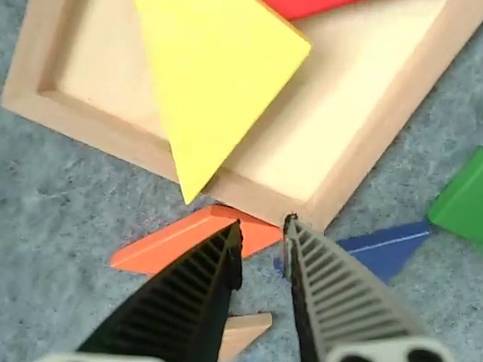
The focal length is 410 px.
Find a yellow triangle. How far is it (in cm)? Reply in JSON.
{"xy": [214, 55], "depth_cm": 12.2}
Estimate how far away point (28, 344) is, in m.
0.202
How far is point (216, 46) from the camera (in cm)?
12.1
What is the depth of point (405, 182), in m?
0.166
